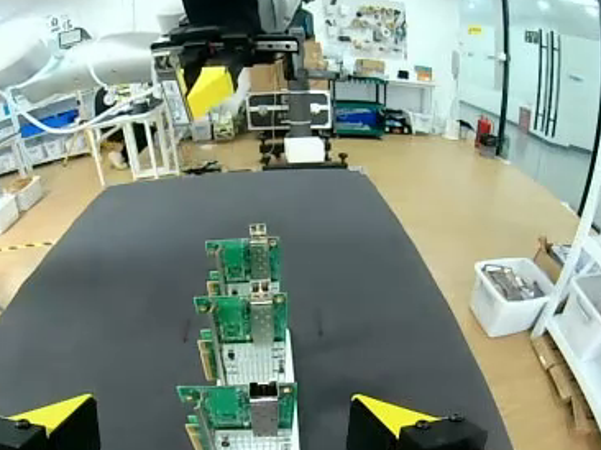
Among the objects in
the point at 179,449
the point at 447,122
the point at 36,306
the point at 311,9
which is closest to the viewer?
the point at 179,449

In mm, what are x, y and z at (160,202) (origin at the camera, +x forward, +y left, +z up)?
(726, 306, 55)

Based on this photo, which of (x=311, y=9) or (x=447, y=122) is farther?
(x=447, y=122)

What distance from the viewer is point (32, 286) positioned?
0.462 meters

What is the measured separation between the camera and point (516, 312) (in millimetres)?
1295

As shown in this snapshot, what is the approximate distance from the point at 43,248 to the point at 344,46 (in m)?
3.869

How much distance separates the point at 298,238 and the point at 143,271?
0.256 m

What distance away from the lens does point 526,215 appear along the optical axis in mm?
2433

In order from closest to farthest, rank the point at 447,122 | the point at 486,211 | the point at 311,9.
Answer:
the point at 486,211, the point at 311,9, the point at 447,122

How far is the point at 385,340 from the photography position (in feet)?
1.252

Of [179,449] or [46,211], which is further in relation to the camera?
[46,211]

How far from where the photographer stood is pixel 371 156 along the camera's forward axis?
3422mm

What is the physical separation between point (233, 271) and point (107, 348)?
0.209 m

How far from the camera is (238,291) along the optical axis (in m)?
0.313

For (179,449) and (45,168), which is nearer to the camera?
(179,449)

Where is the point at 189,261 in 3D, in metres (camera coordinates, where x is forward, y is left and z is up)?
(0.523, 0.173, -0.056)

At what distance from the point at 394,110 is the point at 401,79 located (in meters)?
0.441

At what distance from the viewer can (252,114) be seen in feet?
12.011

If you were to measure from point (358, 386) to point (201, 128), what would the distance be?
3885 mm

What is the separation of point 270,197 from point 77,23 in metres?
4.398

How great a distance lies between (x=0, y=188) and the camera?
9.503ft

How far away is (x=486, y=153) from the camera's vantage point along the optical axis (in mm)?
3815

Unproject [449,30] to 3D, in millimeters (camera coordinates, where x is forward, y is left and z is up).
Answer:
(3850, -2083, 2663)
